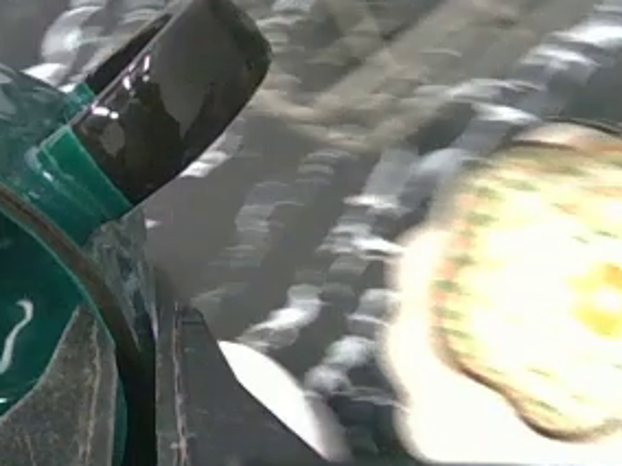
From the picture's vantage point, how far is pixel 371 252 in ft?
1.369

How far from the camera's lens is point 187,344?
0.120 m

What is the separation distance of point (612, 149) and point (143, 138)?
23.3 centimetres

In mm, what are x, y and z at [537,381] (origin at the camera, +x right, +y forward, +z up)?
(72, 326, -48)

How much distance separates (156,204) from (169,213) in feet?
0.040

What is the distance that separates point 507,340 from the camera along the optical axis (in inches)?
13.40

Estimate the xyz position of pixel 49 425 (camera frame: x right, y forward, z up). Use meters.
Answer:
(-0.026, 0.091, -0.019)

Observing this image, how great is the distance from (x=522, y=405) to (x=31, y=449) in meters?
0.249

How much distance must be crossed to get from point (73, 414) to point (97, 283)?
2.4cm

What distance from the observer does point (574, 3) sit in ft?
1.296

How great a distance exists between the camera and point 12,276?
0.176 meters

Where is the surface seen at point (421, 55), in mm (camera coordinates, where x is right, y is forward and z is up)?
(47, 430, 79)

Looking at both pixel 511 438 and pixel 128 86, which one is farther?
pixel 511 438

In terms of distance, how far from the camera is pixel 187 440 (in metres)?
0.089

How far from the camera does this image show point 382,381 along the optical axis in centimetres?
39.7

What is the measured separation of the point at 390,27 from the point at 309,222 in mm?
97

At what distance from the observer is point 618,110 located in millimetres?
374

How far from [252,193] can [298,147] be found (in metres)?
0.032

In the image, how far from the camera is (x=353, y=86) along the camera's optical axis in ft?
1.465
